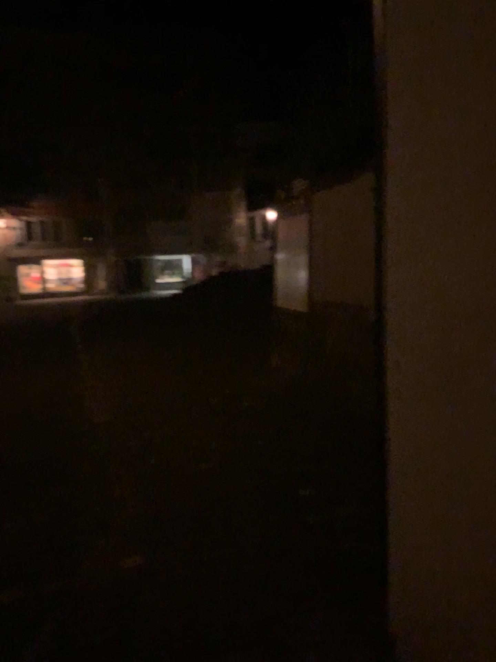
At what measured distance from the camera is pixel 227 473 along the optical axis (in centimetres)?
377

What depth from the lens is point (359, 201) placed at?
4.49m

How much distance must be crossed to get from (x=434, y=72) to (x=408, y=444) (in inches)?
39.2

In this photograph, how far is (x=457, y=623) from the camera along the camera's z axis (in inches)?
56.8

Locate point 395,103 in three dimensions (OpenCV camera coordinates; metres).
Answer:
(0.41, -0.61, 1.54)

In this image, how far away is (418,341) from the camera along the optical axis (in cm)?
151

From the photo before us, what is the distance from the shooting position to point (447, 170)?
1339 millimetres

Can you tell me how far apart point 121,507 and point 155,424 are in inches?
61.9

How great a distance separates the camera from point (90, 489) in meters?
3.60

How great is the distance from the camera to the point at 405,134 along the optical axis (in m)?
1.50

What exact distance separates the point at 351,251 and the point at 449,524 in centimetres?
352

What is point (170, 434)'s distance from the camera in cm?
461

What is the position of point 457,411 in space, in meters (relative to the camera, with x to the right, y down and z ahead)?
(0.52, 0.22, 1.38)

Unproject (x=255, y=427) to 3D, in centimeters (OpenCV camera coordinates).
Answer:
(8, 88, 476)

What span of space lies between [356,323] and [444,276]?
10.7 ft

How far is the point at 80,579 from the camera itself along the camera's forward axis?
2.60 metres
